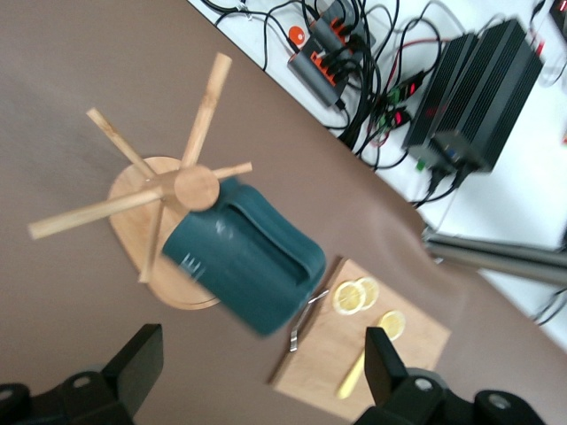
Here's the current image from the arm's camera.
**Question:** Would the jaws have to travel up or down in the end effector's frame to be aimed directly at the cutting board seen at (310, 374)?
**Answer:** Down

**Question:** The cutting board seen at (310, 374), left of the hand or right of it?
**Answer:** Right

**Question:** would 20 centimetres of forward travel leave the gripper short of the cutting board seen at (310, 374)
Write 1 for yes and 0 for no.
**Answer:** 1

